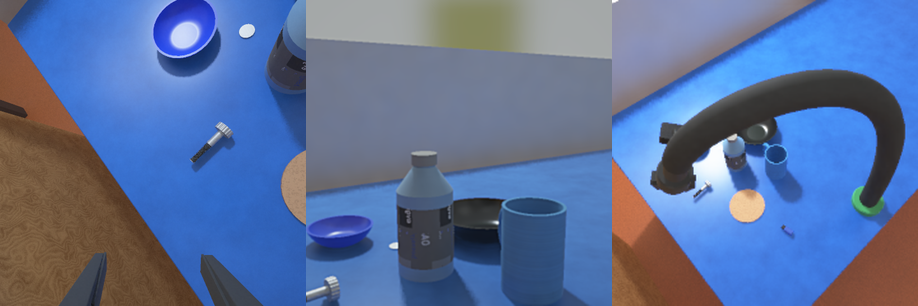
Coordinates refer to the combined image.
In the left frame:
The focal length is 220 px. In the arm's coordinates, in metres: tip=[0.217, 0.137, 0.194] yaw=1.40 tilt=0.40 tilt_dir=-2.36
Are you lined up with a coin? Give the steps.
Coin: pixel (247, 31)
Spot straight below the gripper: (189, 209)
Gap right in the picture ≈ 0.081 m
Gap up in the picture ≈ 0.246 m
Picture right, in the arm's axes = (cos(yaw), sin(yaw)) = (cos(1.40), sin(1.40)) = (0.170, 0.985)
Picture up, in the arm's axes = (-sin(yaw), cos(yaw)) = (-0.985, 0.170)
Move = gap right × picture right + gap up × picture up = 0.081 × (0.170, 0.985) + 0.246 × (-0.985, 0.170) = (-0.229, 0.122) m
Goal = tip + move = (0.217, 0.137) + (-0.229, 0.122) = (-0.012, 0.259) m
Distance to move = √((-0.229)² + 0.122²) = 0.259 m
Lined up (within 0.02 m)? 0.259 ≥ 0.02, so no
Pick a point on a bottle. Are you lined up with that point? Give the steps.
Bottle: pixel (303, 48)
Spot straight below the gripper: (189, 209)
Gap right in the picture ≈ 0.111 m
Gap up in the picture ≈ 0.161 m
Picture right, in the arm's axes = (cos(yaw), sin(yaw)) = (cos(1.40), sin(1.40)) = (0.170, 0.985)
Picture up, in the arm's axes = (-sin(yaw), cos(yaw)) = (-0.985, 0.170)
Move = gap right × picture right + gap up × picture up = 0.111 × (0.170, 0.985) + 0.161 × (-0.985, 0.170) = (-0.140, 0.137) m
Goal = tip + move = (0.217, 0.137) + (-0.140, 0.137) = (0.077, 0.274) m
Distance to move = √((-0.140)² + 0.137²) = 0.196 m
Lined up (within 0.02 m)? 0.196 ≥ 0.02, so no
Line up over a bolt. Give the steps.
Bolt: pixel (213, 140)
Spot straight below the gripper: (189, 209)
Gap right in the picture ≈ 0.034 m
Gap up in the picture ≈ 0.094 m
Picture right, in the arm's axes = (cos(yaw), sin(yaw)) = (cos(1.40), sin(1.40)) = (0.170, 0.985)
Picture up, in the arm's axes = (-sin(yaw), cos(yaw)) = (-0.985, 0.170)
Move = gap right × picture right + gap up × picture up = 0.034 × (0.170, 0.985) + 0.094 × (-0.985, 0.170) = (-0.087, 0.049) m
Goal = tip + move = (0.217, 0.137) + (-0.087, 0.049) = (0.130, 0.186) m
Distance to move = √((-0.087)² + 0.049²) = 0.100 m
Lined up to begin with (within 0.02 m)? 0.100 ≥ 0.02, so no
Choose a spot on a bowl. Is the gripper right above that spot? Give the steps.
Bowl: pixel (183, 27)
Spot straight below the gripper: (189, 209)
Gap right in the picture ≈ -0.004 m
Gap up in the picture ≈ 0.270 m
Picture right, in the arm's axes = (cos(yaw), sin(yaw)) = (cos(1.40), sin(1.40)) = (0.170, 0.985)
Picture up, in the arm's axes = (-sin(yaw), cos(yaw)) = (-0.985, 0.170)
Move = gap right × picture right + gap up × picture up = -0.004 × (0.170, 0.985) + 0.270 × (-0.985, 0.170) = (-0.267, 0.042) m
Goal = tip + move = (0.217, 0.137) + (-0.267, 0.042) = (-0.050, 0.179) m
Distance to move = √((-0.267)² + 0.042²) = 0.270 m
Lined up (within 0.02 m)? 0.270 ≥ 0.02, so no
